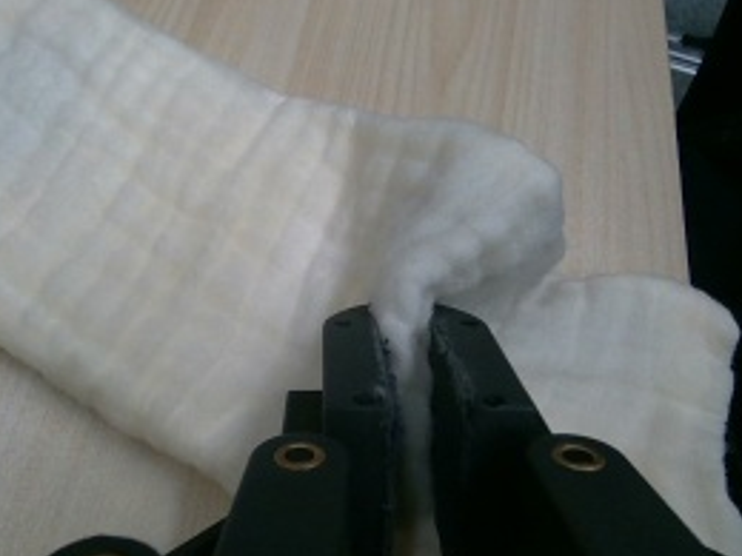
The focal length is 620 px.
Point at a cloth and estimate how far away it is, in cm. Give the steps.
Pixel: (141, 212)
Edge pixels: (129, 431), (357, 113)
Size in pixels = sqrt((357 - 129)^2 + (431 - 113)^2) = 391 px
True size: about 7.8 cm
Depth = focal length * true size / size in pixels = 620 * 7.8 / 391 = 12.4 cm
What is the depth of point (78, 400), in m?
0.118
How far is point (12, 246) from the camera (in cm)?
12.2
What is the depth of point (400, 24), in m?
0.171
